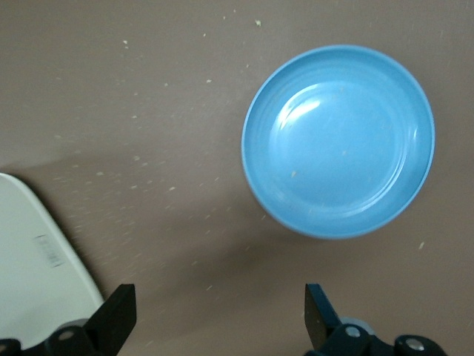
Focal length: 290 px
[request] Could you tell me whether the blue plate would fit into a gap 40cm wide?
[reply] Yep
